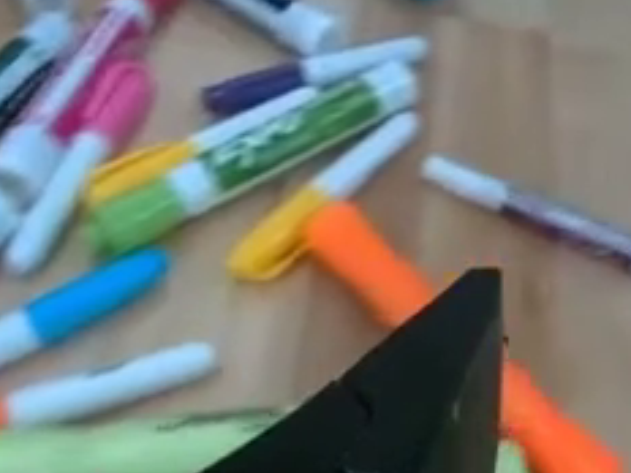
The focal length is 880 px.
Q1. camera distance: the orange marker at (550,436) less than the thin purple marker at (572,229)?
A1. Yes.

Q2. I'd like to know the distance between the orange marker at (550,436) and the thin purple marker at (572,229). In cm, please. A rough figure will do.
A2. 8 centimetres.

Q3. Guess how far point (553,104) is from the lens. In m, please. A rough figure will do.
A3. 0.33 metres.

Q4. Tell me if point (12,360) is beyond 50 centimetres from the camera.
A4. No.

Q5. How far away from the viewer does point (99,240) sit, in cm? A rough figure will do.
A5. 28 centimetres.

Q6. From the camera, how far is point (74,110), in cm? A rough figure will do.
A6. 31 centimetres.

